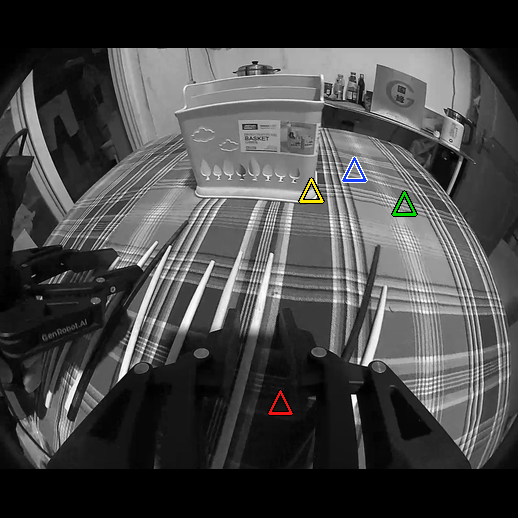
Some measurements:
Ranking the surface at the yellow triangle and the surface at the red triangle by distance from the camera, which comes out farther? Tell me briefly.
Farther: the surface at the yellow triangle

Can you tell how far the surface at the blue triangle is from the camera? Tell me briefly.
0.250 m from the camera.

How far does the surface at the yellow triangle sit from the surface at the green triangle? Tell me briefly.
Somewhere around 0.132 m.

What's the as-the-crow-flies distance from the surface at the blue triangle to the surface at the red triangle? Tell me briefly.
The distance is about 0.303 m.

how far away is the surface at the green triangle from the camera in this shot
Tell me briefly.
Estimated at 0.196 m.

